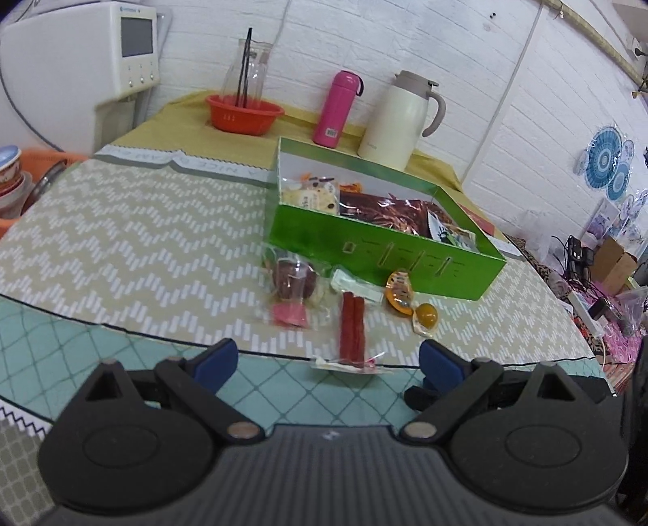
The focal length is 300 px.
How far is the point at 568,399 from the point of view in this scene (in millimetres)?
62

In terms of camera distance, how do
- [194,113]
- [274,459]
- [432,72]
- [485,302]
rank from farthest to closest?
1. [432,72]
2. [194,113]
3. [485,302]
4. [274,459]

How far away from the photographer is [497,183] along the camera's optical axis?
36.18 inches

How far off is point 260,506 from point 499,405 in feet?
0.269

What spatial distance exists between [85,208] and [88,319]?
16.3cm

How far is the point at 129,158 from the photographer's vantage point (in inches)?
14.15

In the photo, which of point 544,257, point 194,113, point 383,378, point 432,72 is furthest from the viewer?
point 544,257

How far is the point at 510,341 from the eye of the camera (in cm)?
32.8

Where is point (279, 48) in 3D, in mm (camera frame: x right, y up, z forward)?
(-137, 552, 597)

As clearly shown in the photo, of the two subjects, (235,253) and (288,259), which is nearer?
(288,259)

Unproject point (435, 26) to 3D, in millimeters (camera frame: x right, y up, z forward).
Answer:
(276, 656, 584)

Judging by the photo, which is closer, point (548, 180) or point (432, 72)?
point (432, 72)

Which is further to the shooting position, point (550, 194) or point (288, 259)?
point (550, 194)

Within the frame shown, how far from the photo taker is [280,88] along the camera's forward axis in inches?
26.31

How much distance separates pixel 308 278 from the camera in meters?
0.242

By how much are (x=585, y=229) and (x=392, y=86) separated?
4.063 feet

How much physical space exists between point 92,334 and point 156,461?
0.593 feet

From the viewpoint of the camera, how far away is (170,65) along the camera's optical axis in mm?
564

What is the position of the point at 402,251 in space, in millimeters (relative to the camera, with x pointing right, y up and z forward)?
(67, 17, 293)

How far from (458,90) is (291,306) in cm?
82.3

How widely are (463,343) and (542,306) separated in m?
0.276

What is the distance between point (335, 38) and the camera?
59.8 cm

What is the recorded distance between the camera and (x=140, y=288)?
209 millimetres
